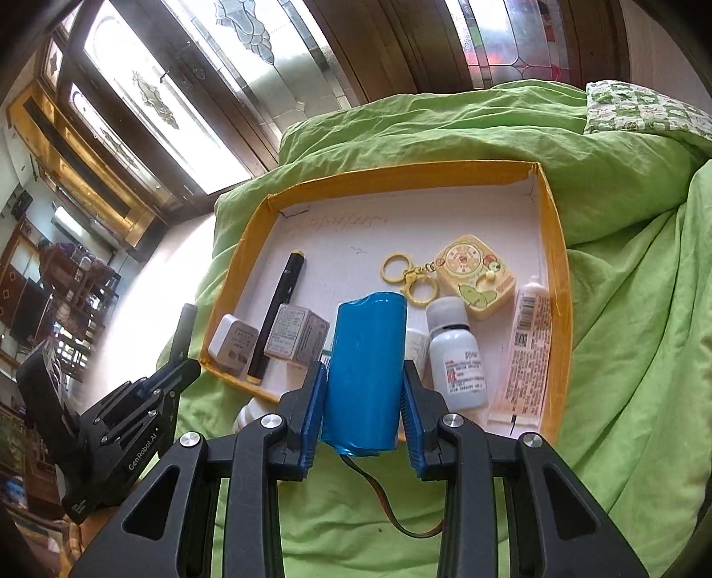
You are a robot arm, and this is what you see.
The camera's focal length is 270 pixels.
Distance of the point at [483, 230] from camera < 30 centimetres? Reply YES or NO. YES.
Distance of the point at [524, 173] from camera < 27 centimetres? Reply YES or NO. YES.
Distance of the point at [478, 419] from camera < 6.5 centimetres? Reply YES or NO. NO.
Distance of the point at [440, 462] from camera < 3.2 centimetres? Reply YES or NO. NO.
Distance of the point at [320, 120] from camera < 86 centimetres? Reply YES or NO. YES.
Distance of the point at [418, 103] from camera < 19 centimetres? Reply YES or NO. NO.
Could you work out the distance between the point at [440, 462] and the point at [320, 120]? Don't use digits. Fifty-three centimetres.
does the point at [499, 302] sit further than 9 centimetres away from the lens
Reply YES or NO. YES.
